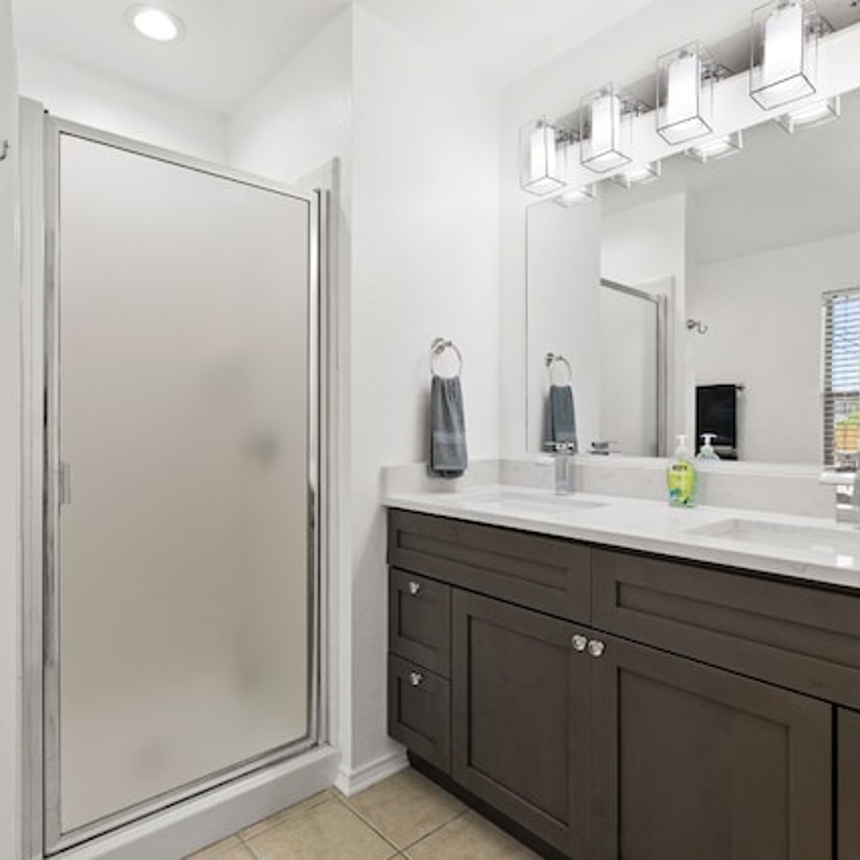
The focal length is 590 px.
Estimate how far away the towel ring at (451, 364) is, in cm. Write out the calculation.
Endpoints: (444, 337), (444, 378)
True size ≈ 14.9 cm
Size in the image = 378 - 337 = 41 px
Distance = focal length × true size / size in the image = 590 × 14.9 / 41 = 214.4 cm
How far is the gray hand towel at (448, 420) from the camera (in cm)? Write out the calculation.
Endpoints: (448, 377), (448, 477)
True size ≈ 35.6 cm
Size in the image = 477 - 377 = 100 px
Distance = focal length × true size / size in the image = 590 × 35.6 / 100 = 210.0 cm
